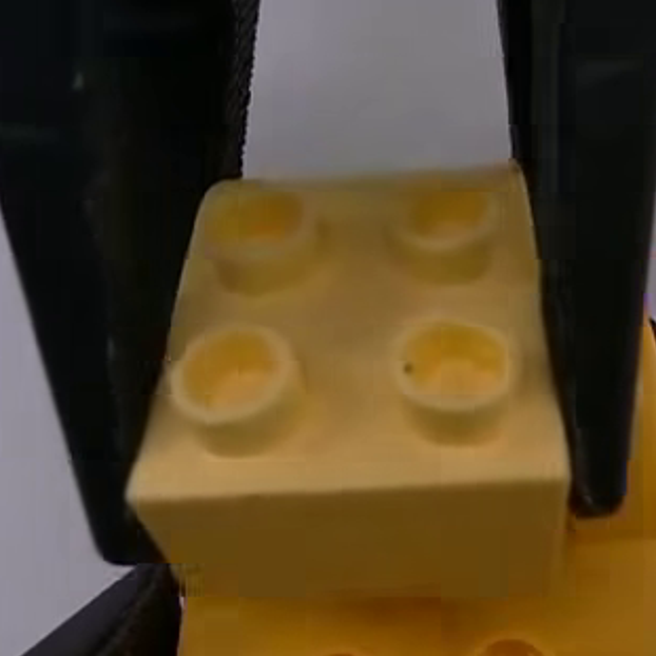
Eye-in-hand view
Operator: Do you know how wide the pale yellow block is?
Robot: 32 millimetres
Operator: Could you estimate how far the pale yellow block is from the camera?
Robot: 67 millimetres
